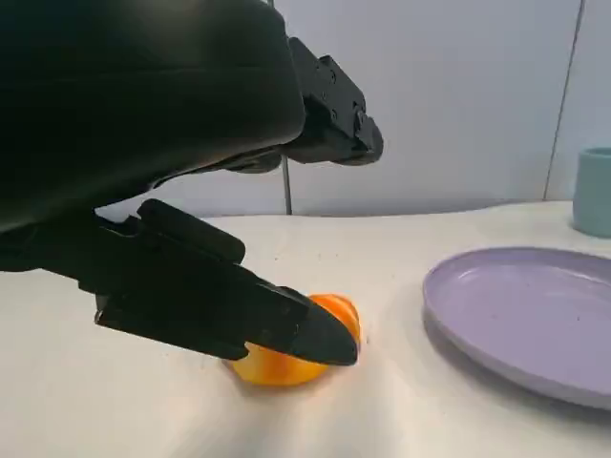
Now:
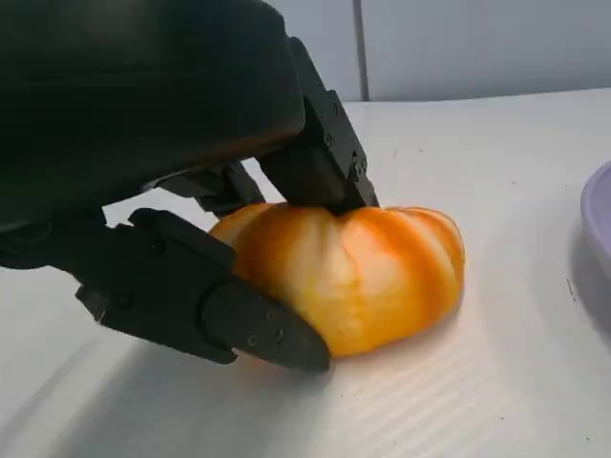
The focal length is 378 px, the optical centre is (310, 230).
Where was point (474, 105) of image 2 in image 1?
[368, 220]
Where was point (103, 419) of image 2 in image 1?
[188, 430]
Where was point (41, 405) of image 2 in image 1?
[139, 431]
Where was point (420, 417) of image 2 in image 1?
[369, 396]
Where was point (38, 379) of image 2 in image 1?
[126, 419]
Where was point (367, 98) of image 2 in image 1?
[290, 212]
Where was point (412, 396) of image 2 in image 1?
[363, 388]
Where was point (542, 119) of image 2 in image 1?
[410, 231]
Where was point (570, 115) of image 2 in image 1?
[425, 229]
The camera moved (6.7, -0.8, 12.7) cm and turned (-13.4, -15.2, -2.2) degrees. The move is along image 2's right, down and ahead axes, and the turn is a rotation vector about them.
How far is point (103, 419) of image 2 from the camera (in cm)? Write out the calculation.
Same point in image 1: (188, 430)
Lens distortion: small
With the camera's turn undone = (188, 430) rotated by (13.4, 15.2, 2.2) degrees = (293, 319)
Parallax in x = 293 - 103 = 190 px
Pixels from centre = 293 - 310 = -17 px
Depth = (focal length * move right - pixels from centre * move ahead) / parallax = (378 * 6.7 - (-17) * 12.7) / 190 = (2532.6 - (-215.9)) / 190 = 2748.5 / 190 = 14.5 cm
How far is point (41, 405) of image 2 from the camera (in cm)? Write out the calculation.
Same point in image 1: (139, 431)
Lens distortion: small
With the camera's turn undone = (139, 431) rotated by (13.4, 15.2, 2.2) degrees = (254, 314)
Parallax in x = 254 - 41 = 213 px
Pixels from centre = 254 - 310 = -56 px
Depth = (focal length * move right - pixels from centre * move ahead) / parallax = (378 * 6.7 - (-56) * 12.7) / 213 = (2532.6 - (-711.2)) / 213 = 3243.8 / 213 = 15.2 cm
